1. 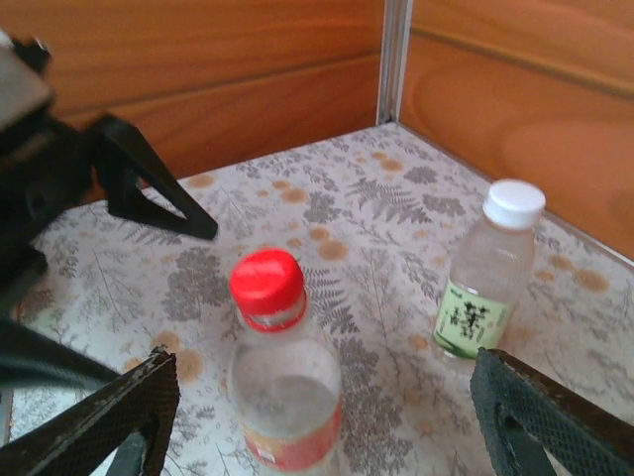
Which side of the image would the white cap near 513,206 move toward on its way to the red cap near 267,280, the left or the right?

left

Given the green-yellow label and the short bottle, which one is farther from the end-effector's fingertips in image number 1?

the green-yellow label

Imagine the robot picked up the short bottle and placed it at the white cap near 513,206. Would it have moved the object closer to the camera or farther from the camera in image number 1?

farther

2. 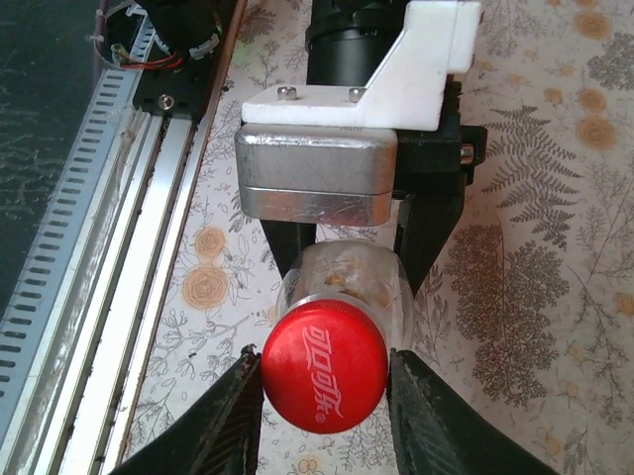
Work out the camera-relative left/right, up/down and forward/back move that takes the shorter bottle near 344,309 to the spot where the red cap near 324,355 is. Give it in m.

left: 0.005 m / down: 0.011 m / back: 0.002 m

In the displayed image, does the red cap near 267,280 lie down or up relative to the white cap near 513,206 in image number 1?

down

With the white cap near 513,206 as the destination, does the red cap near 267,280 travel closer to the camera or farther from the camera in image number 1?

farther

